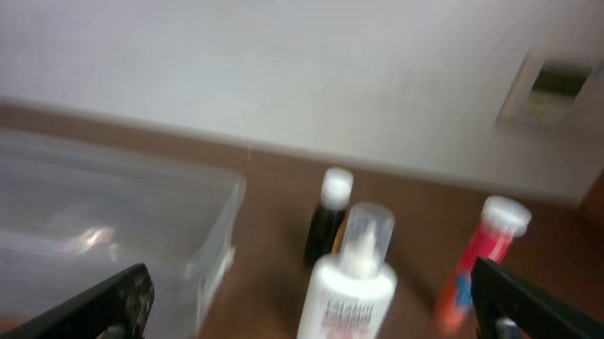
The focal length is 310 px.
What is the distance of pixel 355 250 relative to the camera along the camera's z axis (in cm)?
21.1

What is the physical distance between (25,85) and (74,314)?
0.80 metres

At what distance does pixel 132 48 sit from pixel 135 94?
0.295ft

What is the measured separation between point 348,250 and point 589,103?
602mm

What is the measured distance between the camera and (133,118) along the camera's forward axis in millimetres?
646

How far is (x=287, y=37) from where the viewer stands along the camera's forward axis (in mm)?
552

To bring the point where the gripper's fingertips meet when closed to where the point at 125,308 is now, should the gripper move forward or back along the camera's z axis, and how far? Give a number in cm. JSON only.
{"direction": "back", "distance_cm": 2.0}

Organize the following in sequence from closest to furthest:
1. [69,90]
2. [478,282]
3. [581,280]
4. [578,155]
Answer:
[478,282]
[581,280]
[578,155]
[69,90]

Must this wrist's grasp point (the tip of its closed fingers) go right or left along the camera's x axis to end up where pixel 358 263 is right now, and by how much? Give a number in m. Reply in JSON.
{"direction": "right", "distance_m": 0.041}

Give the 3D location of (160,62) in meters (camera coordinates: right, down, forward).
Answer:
(-0.269, -0.206, 0.592)

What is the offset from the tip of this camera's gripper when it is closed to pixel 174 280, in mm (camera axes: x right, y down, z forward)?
(-84, 40, 109)

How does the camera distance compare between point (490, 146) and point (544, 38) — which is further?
point (490, 146)

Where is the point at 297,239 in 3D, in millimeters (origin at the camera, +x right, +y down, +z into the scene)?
(-2, 92, 395)

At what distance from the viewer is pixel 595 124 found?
55.4 cm

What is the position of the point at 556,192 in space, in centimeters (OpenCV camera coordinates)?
(52.9, 5.0, 62.4)

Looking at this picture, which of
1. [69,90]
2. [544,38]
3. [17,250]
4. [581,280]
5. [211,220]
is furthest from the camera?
[69,90]

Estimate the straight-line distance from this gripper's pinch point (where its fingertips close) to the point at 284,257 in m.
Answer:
0.28

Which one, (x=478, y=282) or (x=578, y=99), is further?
(x=578, y=99)

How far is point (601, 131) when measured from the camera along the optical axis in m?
0.56

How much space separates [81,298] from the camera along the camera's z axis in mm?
66

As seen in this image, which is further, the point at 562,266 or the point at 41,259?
the point at 562,266

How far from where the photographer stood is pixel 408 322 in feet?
1.01

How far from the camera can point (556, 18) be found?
1.611 ft

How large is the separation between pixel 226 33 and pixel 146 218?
37.6 centimetres

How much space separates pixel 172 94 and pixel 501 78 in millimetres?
621

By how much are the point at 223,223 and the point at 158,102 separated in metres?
0.47

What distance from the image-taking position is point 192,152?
572 mm
